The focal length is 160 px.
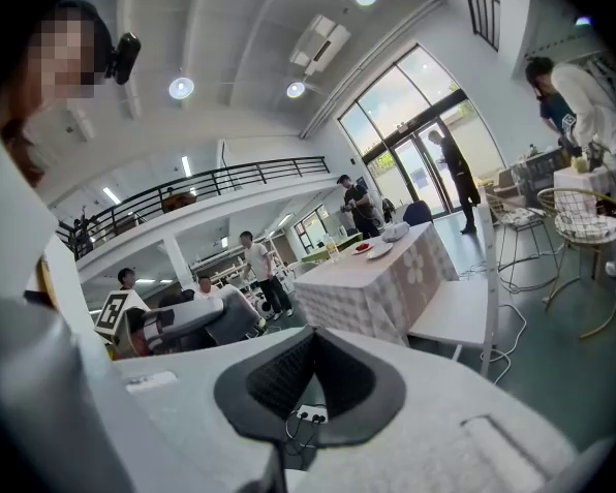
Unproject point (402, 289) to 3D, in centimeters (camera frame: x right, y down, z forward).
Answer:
(35.4, 16.3, 51.7)

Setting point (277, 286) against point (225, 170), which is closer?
point (277, 286)

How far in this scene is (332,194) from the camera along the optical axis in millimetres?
5569

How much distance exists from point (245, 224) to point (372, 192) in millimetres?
4009

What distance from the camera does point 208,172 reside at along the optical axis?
11.034 feet

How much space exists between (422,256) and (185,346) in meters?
0.830

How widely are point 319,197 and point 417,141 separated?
3784mm

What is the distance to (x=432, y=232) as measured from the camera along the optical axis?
0.715 meters

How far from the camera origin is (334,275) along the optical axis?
730 millimetres

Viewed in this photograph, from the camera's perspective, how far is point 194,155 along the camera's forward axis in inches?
138.07

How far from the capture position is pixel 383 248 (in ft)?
2.360

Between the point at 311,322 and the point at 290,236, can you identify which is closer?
the point at 311,322

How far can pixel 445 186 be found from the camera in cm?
304.0

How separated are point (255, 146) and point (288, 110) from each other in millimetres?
2008

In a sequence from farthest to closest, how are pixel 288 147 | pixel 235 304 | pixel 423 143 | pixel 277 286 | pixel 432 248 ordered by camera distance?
1. pixel 288 147
2. pixel 423 143
3. pixel 277 286
4. pixel 432 248
5. pixel 235 304

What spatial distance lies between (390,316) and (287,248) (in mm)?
5499

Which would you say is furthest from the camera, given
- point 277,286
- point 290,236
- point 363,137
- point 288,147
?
point 290,236

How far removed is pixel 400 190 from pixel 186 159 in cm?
616.5

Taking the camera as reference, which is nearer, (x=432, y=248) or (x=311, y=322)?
(x=432, y=248)

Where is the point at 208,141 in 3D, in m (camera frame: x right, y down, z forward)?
(-2.856, -2.988, 3.563)

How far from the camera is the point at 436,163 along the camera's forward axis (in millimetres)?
2999

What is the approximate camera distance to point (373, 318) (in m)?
0.442

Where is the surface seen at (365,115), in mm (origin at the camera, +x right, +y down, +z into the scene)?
(1680, -3990, 3737)
